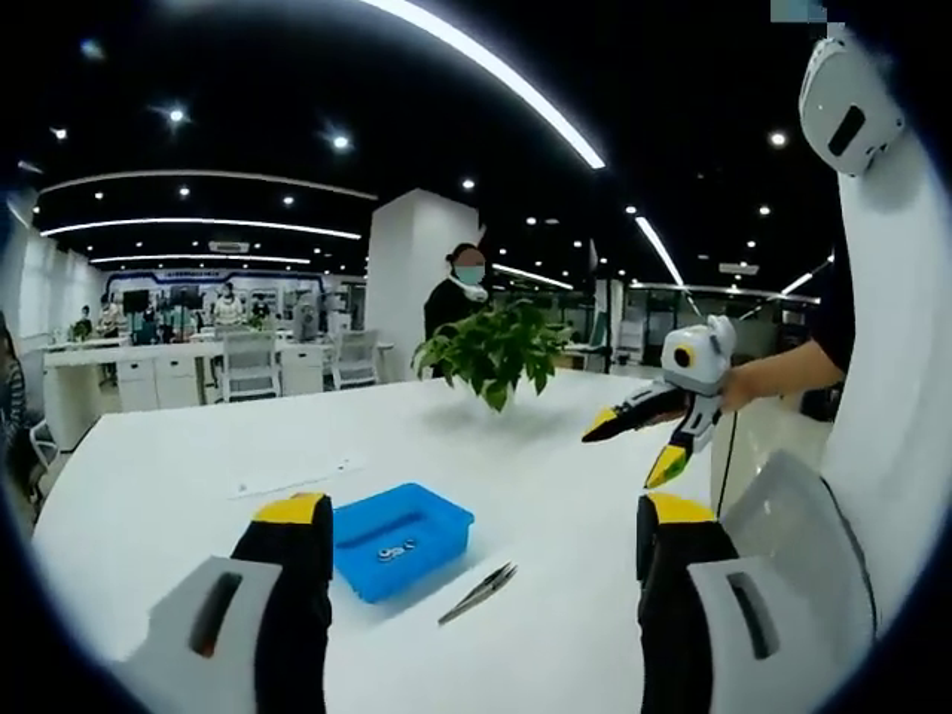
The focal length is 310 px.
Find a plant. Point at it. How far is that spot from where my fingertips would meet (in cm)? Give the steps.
Where the fingertips would meet: pixel (491, 505), depth ≈ 11.6 cm
Plant: pixel (500, 342), depth ≈ 74.3 cm
Ahead = object depth - fingertip depth = 74.3 - 11.6 = 62.7 cm
Right of the fingertips ≈ 3.8 cm
Down from the fingertips ≈ -9.4 cm
Distance = √(ahead² + right² + down²) = √(62.7² + 3.8² + (-9.4)²) = 63.5 cm
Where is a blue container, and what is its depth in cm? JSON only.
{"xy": [405, 531], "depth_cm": 36.4}
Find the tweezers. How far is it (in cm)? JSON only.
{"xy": [500, 576], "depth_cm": 29.5}
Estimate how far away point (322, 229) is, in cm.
444.3
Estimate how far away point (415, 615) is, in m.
0.23
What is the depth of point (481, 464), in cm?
59.7
